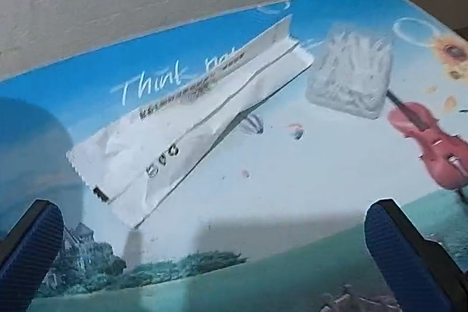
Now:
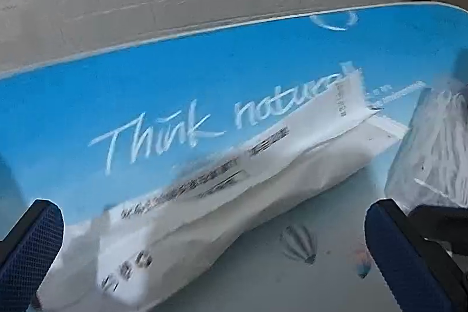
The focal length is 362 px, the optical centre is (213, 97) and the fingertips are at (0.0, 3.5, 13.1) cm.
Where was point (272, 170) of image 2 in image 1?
[233, 90]
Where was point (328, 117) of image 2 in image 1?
[266, 47]
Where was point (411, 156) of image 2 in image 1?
[319, 67]
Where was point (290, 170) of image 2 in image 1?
[244, 89]
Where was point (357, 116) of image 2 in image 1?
[284, 46]
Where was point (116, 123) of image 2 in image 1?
[125, 79]
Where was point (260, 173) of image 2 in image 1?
[226, 91]
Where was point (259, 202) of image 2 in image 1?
[227, 113]
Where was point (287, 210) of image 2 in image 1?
[243, 112]
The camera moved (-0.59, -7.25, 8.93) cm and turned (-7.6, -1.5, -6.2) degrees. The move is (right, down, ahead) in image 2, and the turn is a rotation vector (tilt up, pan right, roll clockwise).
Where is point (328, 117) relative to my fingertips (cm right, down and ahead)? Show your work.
Match in image 1: (266, 47)
Lens distortion: small
Without the rotation = (266, 47) rotated by (7.6, 1.5, 6.2) degrees = (285, 3)
Parallax in y = 3 − 117 = -114 px
Pixels from centre = 3 − 97 = -94 px
Depth = (focal length × move down − pixels from centre × move ahead) / parallax = (362 × (-7.25) − (-94) × 8.93) / (-114) = (-2624.5 − (-839.42)) / (-114) = -1785.08 / (-114) = 15.7 cm
Right of the camera ≈ 5.1 cm
Down from the camera ≈ 0.9 cm
From the fingertips = (right, down, depth) − fingertips = (5.1, 0.9, 15.7) − (0.0, 3.5, 13.1) = (5.1, -2.6, 2.6) cm
Between the fingers? no
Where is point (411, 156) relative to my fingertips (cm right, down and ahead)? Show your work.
Match in image 1: (319, 67)
Lens distortion: large, but it has little effect on this depth
Without the rotation = (319, 67) rotated by (7.6, 1.5, 6.2) degrees = (337, 30)
Parallax in y = 30 − 156 = -126 px
Pixels from centre = 30 − 97 = -67 px
Depth = (focal length × move down − pixels from centre × move ahead) / parallax = (362 × (-7.25) − (-67) × 8.93) / (-126) = (-2624.5 − (-598.31)) / (-126) = -2026.19 / (-126) = 16.1 cm
Right of the camera ≈ 10.0 cm
Down from the camera ≈ 2.9 cm
From the fingertips = (right, down, depth) − fingertips = (10.0, 2.9, 16.1) − (0.0, 3.5, 13.1) = (10.0, -0.6, 3.0) cm
Between the fingers? no
